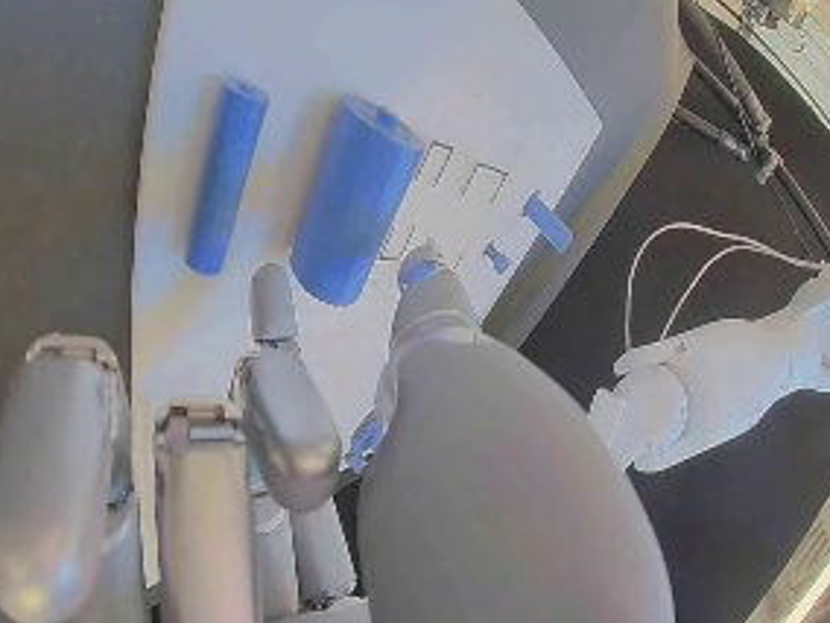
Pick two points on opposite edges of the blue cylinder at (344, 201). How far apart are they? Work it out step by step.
Physical span ≈ 3.1 cm
Edges: (311, 190), (392, 217)
Span in pixels = √((392 - 311)² + (217 - 190)²) = 85 px
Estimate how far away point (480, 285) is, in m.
0.346
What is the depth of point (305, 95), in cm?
12.0
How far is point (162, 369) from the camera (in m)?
0.157
